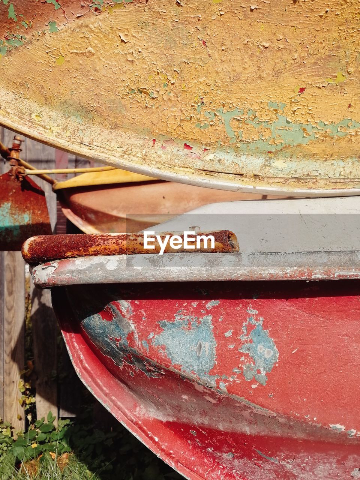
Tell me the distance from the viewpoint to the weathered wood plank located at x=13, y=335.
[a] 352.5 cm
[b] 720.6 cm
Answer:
a
